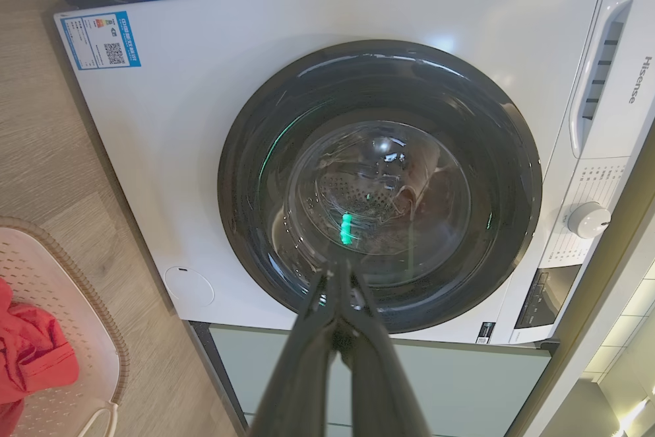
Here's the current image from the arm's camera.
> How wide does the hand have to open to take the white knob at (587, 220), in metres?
0.06 m
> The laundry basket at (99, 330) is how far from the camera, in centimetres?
41 cm
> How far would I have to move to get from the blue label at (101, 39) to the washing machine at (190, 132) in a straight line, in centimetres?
17 cm
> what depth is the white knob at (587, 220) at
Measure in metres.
0.46 m
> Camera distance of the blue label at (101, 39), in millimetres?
436 mm
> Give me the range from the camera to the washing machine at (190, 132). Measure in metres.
0.49 m
